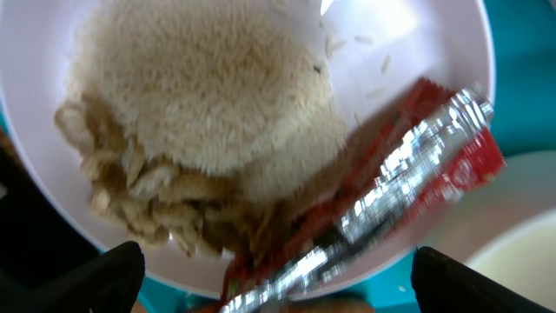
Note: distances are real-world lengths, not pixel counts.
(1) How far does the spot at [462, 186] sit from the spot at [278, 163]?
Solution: 75 millimeters
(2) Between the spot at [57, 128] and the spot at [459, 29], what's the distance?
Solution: 164 millimeters
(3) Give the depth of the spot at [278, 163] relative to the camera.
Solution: 133 millimeters
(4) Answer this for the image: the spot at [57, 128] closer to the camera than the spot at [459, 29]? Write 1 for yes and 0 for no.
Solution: 0
